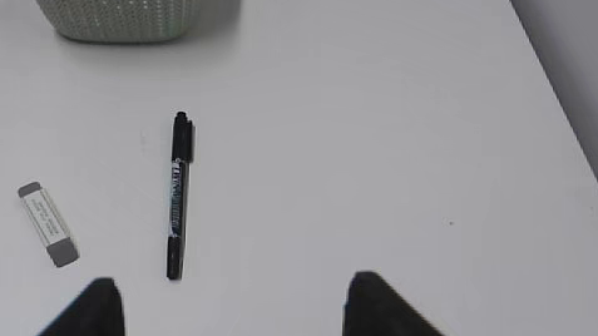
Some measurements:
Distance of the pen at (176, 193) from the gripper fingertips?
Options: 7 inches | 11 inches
11 inches
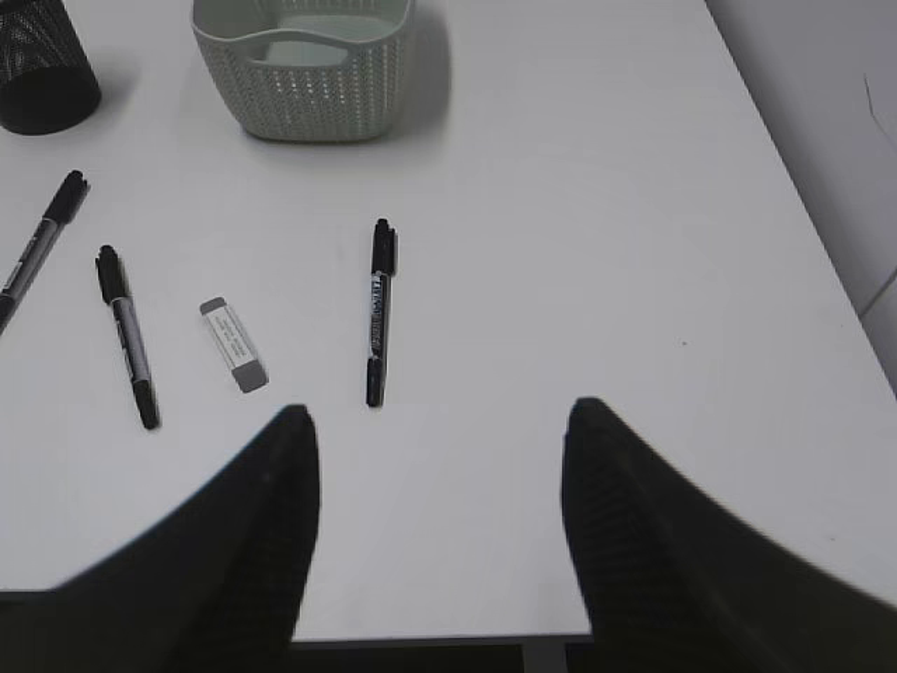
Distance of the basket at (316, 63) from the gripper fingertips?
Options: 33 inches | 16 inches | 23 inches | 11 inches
16 inches
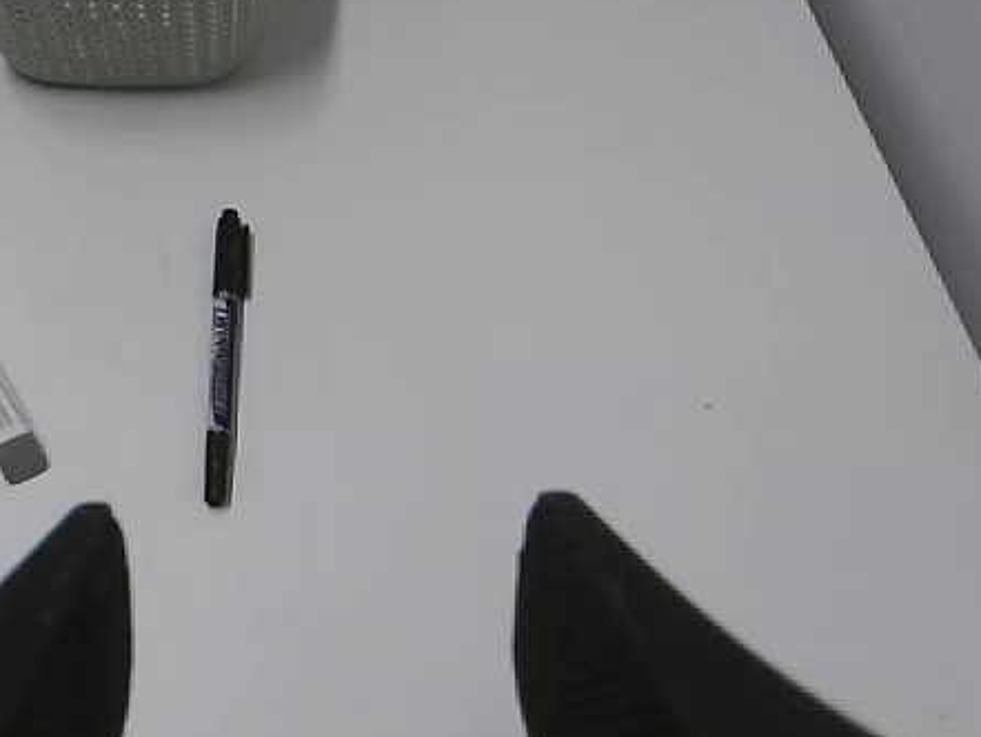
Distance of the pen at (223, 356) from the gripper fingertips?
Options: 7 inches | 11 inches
11 inches
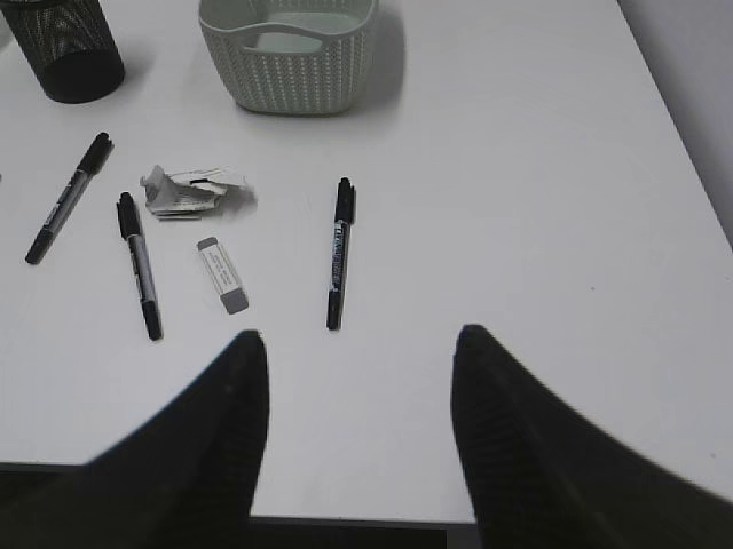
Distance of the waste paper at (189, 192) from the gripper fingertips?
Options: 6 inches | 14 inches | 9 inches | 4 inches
14 inches
